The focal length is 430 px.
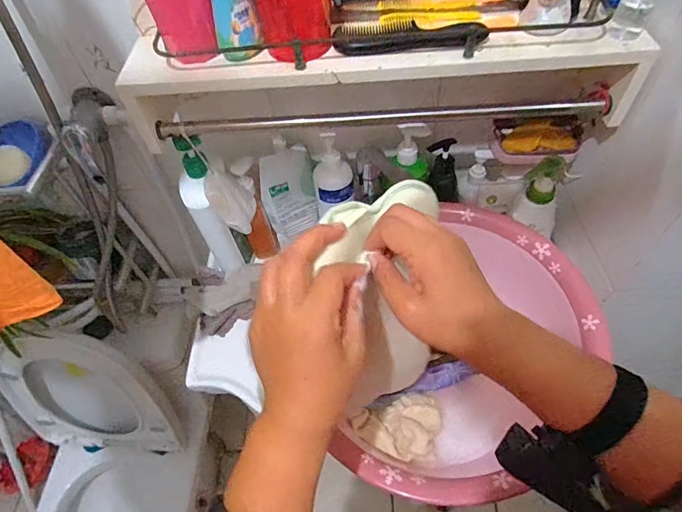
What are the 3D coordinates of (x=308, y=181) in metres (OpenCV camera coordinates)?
(-0.055, -0.125, 0.716)

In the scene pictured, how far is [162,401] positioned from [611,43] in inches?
39.69

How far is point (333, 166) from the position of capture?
675mm

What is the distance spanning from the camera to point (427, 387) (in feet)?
1.99

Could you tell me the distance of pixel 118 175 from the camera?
2.495 feet

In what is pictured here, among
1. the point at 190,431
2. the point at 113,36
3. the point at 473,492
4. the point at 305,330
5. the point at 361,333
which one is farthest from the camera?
the point at 190,431

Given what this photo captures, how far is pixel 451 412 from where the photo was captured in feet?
1.95

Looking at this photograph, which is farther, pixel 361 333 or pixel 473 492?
pixel 473 492

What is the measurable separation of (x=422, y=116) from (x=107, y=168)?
20.18 inches

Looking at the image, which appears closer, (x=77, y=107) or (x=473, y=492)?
(x=473, y=492)

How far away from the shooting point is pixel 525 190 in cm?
61.7

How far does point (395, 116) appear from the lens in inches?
22.80

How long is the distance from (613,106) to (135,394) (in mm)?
979

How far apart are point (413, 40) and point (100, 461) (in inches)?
47.48

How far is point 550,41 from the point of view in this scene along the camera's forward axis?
486 millimetres

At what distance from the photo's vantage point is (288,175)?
0.71 m

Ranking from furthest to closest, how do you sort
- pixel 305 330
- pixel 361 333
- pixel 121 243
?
pixel 121 243 > pixel 361 333 > pixel 305 330

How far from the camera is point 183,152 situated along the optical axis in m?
0.62

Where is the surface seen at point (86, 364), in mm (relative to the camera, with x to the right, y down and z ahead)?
(-519, 221, 873)

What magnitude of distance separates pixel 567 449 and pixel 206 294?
572 mm

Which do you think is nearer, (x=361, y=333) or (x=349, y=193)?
(x=361, y=333)

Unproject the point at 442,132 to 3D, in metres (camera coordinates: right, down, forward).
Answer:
(0.190, -0.231, 0.797)

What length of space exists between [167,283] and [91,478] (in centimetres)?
57.6
